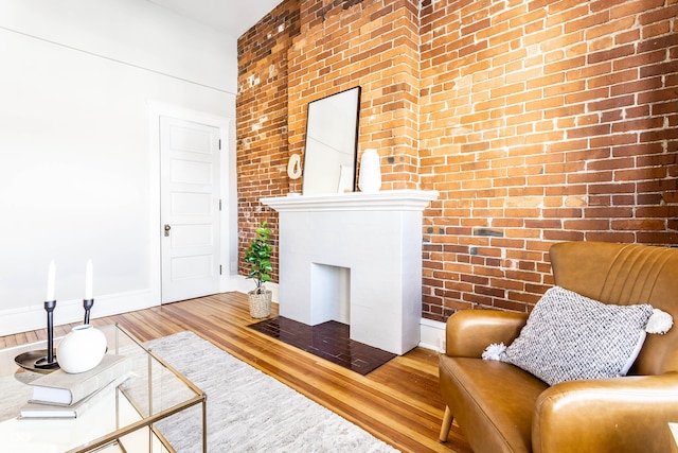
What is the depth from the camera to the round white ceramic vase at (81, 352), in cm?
127.1
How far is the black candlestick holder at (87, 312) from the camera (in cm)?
137.8
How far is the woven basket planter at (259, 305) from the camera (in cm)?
337.3
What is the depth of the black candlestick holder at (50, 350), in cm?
148.1
